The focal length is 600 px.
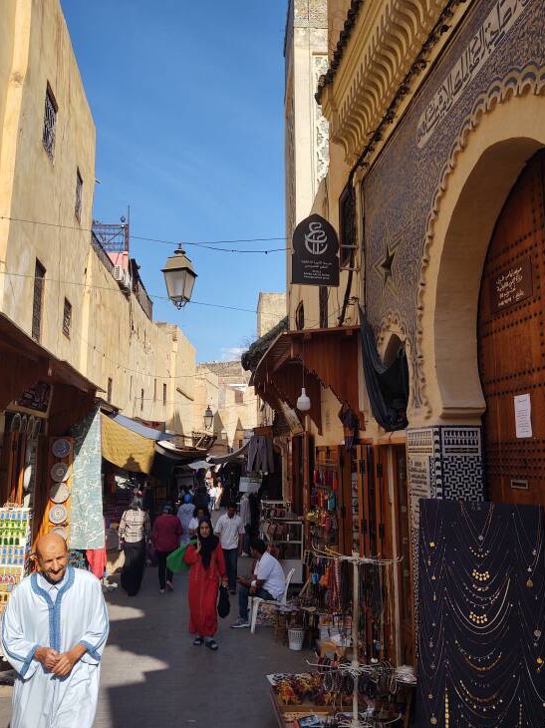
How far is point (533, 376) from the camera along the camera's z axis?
12.0ft

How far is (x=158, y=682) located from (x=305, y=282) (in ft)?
13.7

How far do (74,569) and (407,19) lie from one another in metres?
4.72

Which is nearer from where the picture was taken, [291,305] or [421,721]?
[421,721]

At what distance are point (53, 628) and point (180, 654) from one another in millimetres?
3590

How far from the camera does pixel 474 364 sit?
4.35 m

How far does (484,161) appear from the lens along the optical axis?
3781 mm

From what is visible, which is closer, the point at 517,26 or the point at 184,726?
the point at 517,26

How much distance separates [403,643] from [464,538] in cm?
252

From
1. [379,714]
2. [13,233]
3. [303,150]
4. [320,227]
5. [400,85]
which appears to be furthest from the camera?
[303,150]

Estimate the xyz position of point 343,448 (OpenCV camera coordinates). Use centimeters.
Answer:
(86, 102, 729)

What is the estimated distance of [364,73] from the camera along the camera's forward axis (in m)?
5.70

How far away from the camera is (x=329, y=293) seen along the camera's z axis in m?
8.60

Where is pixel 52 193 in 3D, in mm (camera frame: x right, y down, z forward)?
(-3693, -2849, 10122)

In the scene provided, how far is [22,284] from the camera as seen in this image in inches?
338

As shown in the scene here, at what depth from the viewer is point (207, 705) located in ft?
16.4

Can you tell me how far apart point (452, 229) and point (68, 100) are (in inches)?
371

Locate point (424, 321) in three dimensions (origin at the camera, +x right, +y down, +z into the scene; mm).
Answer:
(1167, -324, 4605)

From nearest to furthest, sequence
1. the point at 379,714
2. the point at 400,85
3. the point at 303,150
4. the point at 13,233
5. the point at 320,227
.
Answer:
1. the point at 379,714
2. the point at 400,85
3. the point at 320,227
4. the point at 13,233
5. the point at 303,150

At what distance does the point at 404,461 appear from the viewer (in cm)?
553

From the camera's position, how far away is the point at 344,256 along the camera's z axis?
707cm

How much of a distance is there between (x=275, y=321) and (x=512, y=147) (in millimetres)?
26156
